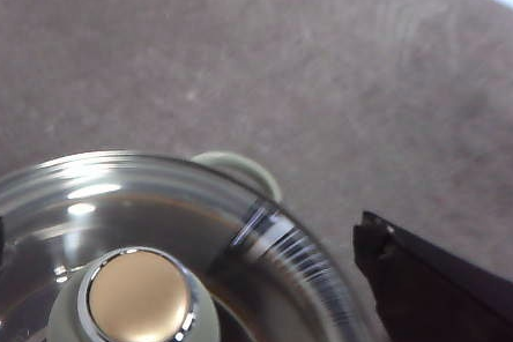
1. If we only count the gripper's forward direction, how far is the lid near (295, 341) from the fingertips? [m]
Approx. 0.126 m.
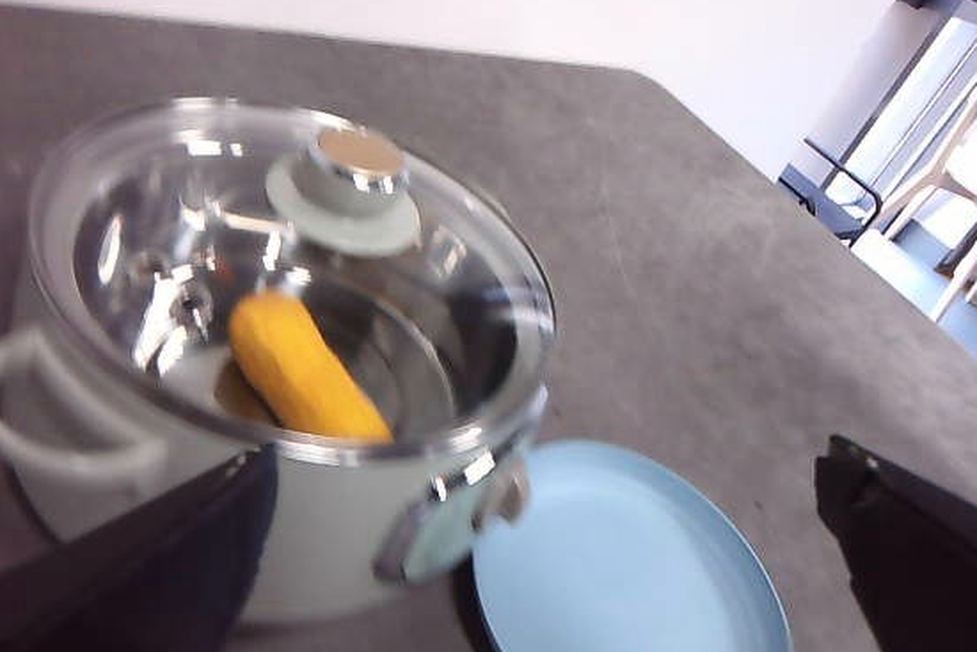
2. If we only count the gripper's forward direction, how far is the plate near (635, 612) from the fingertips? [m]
Approx. 0.254 m.
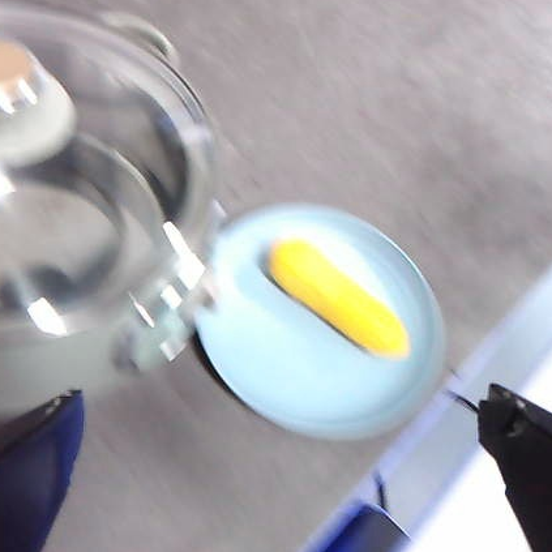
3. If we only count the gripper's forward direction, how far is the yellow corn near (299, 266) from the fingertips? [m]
Approx. 0.322 m.
